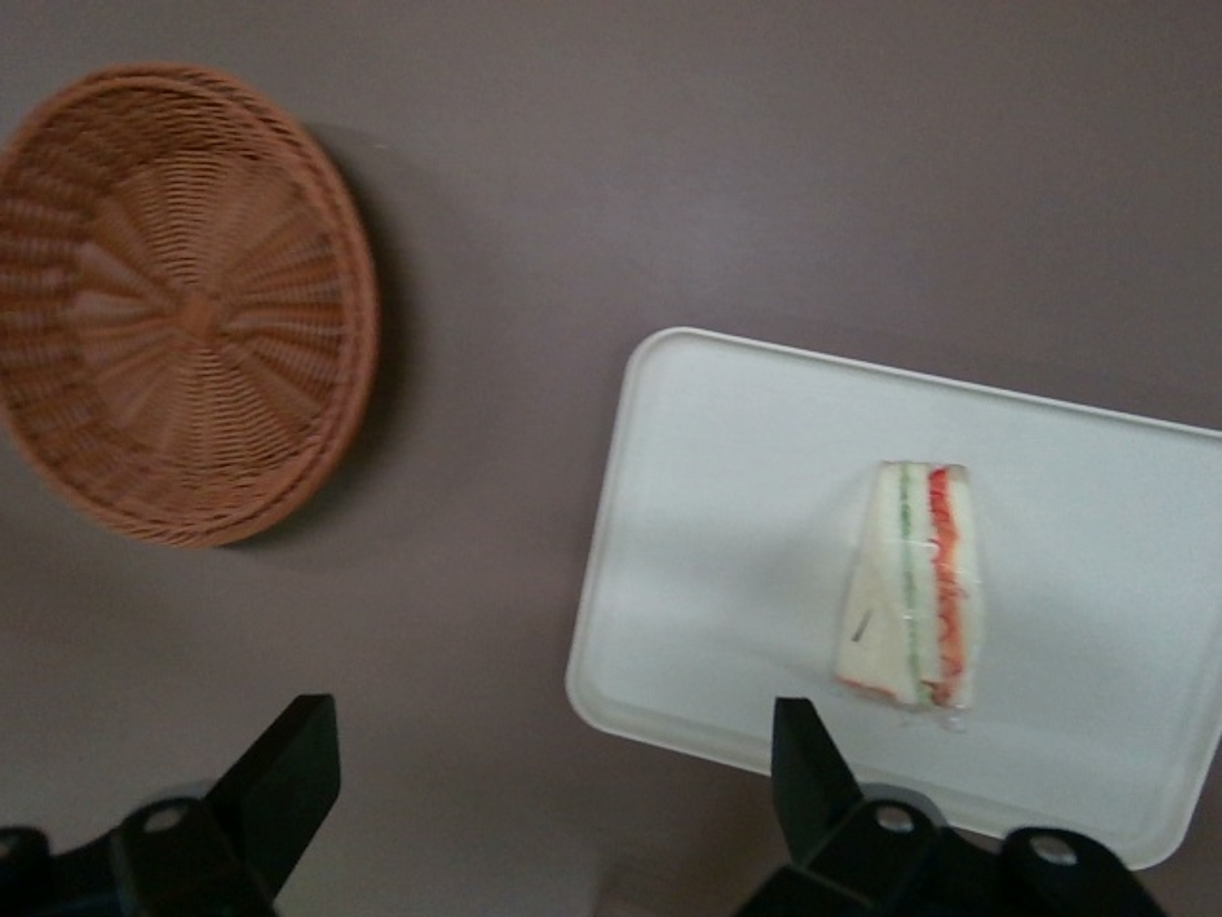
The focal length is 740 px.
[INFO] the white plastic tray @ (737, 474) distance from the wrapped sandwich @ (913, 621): 131 millimetres
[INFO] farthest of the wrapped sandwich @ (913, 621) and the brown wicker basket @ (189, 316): the brown wicker basket
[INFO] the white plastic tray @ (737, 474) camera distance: 459 millimetres
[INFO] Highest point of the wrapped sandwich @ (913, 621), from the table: 62 millimetres
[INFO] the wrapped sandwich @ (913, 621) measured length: 138 millimetres
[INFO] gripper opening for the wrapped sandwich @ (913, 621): 71 millimetres
